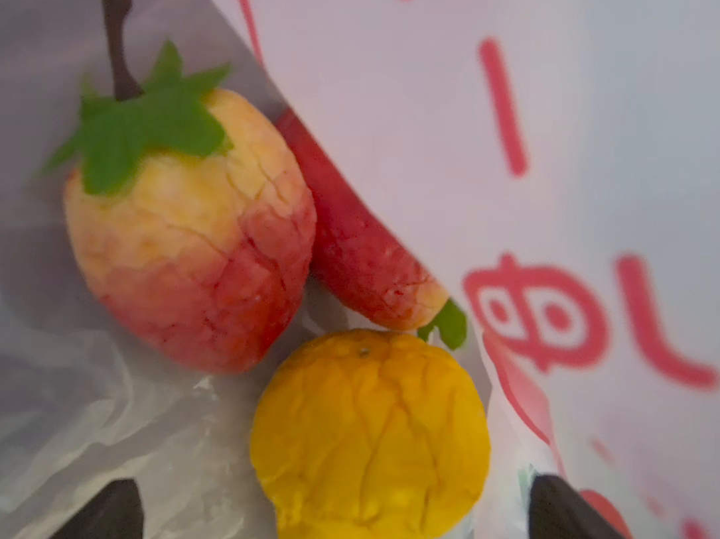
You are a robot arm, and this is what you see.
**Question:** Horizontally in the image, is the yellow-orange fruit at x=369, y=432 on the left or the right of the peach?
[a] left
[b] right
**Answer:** b

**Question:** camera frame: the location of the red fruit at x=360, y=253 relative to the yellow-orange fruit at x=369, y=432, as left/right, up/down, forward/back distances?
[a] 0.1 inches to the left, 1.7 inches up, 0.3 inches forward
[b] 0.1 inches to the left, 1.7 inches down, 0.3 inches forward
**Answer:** a

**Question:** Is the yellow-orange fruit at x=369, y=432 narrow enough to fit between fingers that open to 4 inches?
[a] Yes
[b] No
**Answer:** a

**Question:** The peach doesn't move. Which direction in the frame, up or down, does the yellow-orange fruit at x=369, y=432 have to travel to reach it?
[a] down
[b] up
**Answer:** b

